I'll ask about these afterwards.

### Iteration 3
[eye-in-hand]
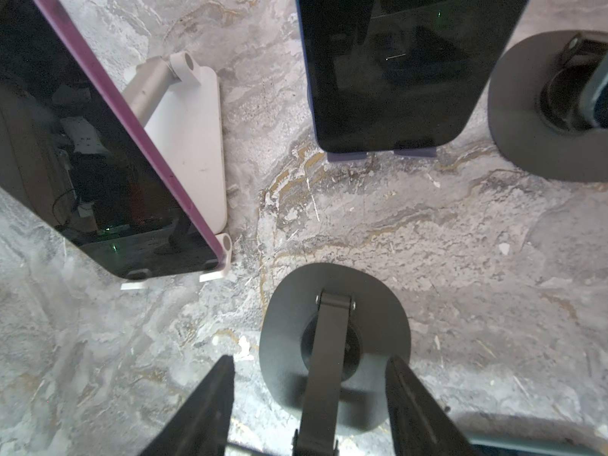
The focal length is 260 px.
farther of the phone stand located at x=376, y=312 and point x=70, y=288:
point x=70, y=288

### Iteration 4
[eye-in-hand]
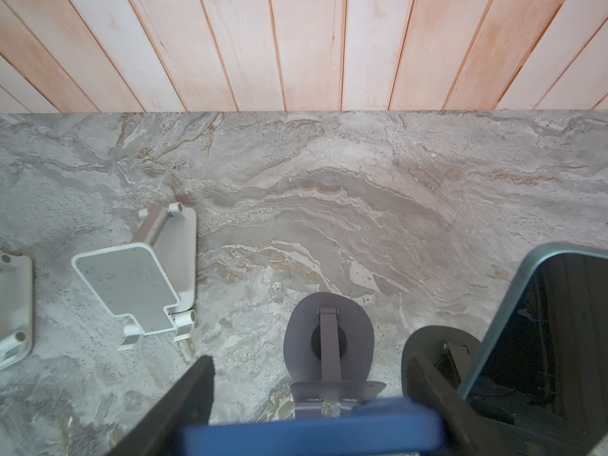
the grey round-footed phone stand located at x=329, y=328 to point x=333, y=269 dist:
59 mm
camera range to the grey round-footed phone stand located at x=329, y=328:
227 mm
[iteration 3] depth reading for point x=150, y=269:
150 mm
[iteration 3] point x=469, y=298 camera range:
134 mm
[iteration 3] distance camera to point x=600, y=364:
120 mm
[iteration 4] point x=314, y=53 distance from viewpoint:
292 mm
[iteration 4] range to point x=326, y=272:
267 mm
